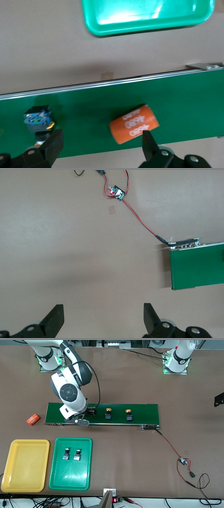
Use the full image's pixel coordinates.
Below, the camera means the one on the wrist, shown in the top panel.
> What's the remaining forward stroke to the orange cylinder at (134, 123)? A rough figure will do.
7 centimetres.
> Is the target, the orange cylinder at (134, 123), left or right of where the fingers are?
Right.
